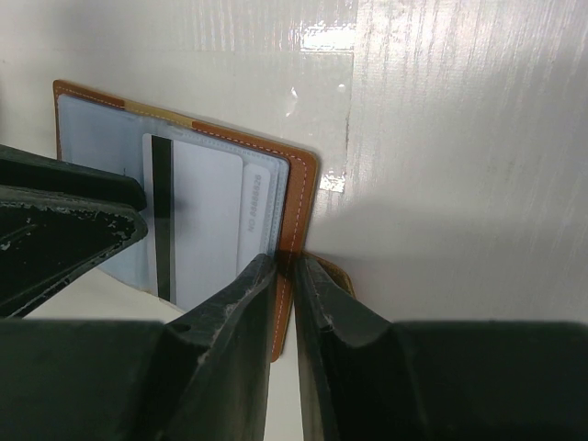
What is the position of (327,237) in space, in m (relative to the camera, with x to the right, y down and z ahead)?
(0.011, 0.010, 0.139)

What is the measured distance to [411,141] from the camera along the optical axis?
11.5 cm

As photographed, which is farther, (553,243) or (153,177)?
(153,177)

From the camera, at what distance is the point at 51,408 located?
0.03 meters

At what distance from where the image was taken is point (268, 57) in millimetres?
127

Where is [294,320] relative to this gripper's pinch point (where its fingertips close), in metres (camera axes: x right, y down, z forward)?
(0.000, 0.029, 0.009)

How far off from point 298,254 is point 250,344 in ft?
0.24

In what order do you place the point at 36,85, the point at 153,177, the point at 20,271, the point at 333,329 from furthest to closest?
the point at 36,85
the point at 153,177
the point at 20,271
the point at 333,329

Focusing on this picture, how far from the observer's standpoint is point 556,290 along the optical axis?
4.32 inches

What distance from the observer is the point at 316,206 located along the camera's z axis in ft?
0.45

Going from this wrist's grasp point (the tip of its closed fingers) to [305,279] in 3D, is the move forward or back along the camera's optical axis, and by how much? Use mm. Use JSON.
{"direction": "back", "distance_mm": 41}

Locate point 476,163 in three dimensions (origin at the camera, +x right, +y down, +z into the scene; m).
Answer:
(0.054, -0.015, 0.109)

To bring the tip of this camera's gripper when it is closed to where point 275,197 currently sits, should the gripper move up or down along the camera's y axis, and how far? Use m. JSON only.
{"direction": "up", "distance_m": 0.025}

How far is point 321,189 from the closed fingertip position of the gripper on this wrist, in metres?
0.03

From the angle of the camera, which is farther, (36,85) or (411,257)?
(36,85)

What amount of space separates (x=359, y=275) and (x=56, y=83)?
0.18m

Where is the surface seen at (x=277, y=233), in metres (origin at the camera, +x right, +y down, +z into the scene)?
(-0.009, 0.008, 0.142)

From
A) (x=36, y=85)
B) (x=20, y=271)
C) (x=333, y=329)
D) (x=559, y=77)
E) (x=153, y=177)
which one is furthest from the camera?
(x=36, y=85)

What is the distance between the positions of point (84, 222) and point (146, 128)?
0.166 ft

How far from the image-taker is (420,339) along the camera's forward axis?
3.0 cm

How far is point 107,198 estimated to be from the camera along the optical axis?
0.15 meters

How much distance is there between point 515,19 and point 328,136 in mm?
62

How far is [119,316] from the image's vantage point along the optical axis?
0.22 m

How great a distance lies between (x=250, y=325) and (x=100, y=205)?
8.5 cm

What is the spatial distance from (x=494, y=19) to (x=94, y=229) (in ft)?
0.48

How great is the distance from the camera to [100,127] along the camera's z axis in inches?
6.59

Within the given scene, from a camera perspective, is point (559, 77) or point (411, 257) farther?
point (411, 257)
